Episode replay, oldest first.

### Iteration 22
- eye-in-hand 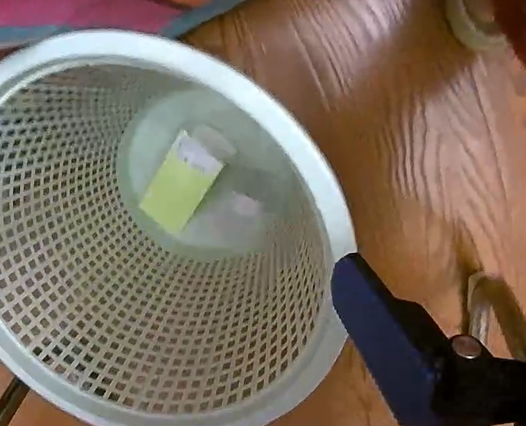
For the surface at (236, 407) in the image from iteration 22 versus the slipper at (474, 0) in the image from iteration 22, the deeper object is the slipper at (474, 0) in the image from iteration 22.

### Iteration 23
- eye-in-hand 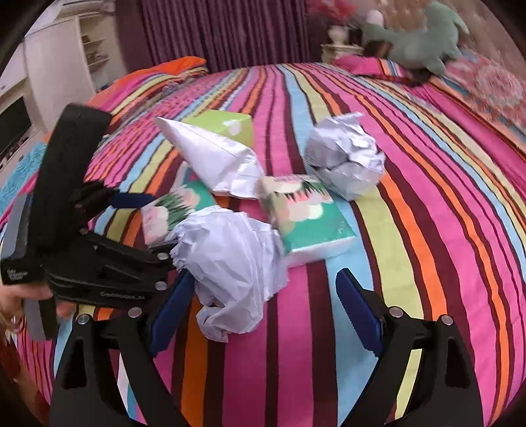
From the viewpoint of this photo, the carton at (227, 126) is 8.4 in away.

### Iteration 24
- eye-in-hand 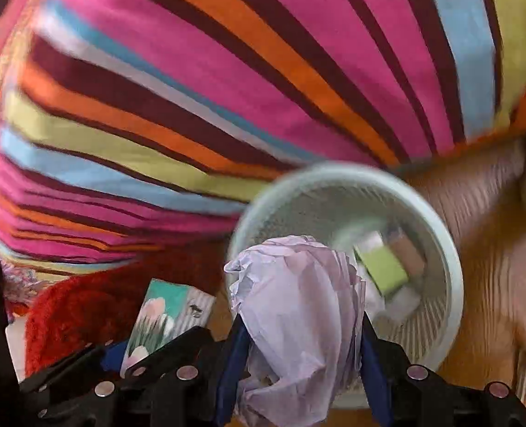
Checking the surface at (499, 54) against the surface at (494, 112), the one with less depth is the surface at (499, 54).
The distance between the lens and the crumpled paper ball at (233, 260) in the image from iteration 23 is 3.8 in.
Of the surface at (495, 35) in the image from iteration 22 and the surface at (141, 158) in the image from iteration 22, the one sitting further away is the surface at (141, 158) in the image from iteration 22.

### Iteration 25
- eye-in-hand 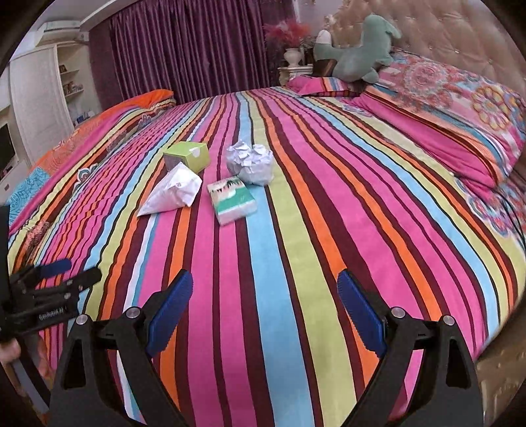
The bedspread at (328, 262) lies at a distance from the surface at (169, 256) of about 7.2 in.
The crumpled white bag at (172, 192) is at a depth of 10.7 in.

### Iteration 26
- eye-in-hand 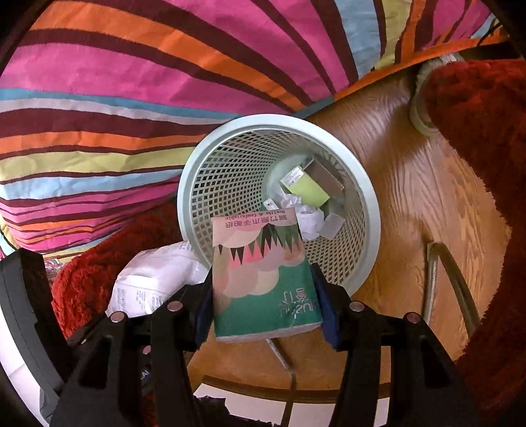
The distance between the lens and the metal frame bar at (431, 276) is 13.2 in.
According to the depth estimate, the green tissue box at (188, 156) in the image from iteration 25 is 13.1 in from the camera.

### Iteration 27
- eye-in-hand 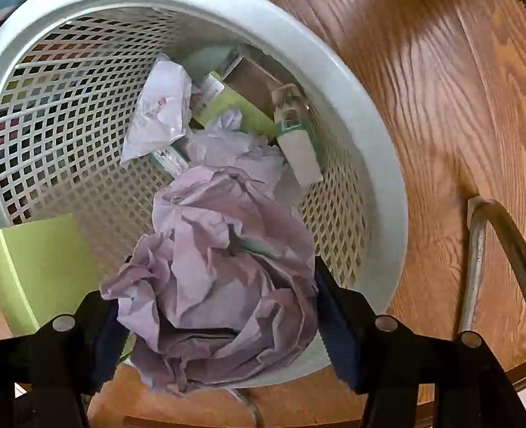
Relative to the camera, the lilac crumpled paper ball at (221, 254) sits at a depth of 3.5 in.
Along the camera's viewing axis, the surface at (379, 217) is 4.2 in out.
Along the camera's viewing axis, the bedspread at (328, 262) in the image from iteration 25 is 7.7 in out.
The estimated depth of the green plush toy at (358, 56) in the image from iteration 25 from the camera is 23.7 in.
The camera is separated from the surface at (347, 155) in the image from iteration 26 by 6.4 in.
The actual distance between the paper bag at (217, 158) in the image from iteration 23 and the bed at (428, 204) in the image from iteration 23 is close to 8.2 in.
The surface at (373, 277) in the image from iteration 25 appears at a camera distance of 6.8 in.
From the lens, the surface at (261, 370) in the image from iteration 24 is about 3.6 in away.
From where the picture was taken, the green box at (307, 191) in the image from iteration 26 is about 14.0 in away.
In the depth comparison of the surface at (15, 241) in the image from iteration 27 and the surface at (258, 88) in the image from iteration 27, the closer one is the surface at (15, 241) in the image from iteration 27.
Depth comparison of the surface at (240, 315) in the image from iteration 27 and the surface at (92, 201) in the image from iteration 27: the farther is the surface at (92, 201) in the image from iteration 27.
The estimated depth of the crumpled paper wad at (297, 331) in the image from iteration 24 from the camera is 3.3 in.
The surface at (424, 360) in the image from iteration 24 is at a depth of 8.1 in.
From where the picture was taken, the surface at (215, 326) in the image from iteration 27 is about 3.4 in away.
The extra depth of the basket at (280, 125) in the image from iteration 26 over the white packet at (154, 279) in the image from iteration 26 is 2.0 in.
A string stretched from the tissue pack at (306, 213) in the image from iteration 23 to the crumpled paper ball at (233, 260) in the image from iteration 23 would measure 2.3 in.
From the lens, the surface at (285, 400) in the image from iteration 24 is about 3.1 in away.
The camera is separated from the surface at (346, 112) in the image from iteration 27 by 3.5 in.
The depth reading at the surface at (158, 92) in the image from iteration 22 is 13.5 in.
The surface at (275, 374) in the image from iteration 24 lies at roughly 3.4 in from the camera.
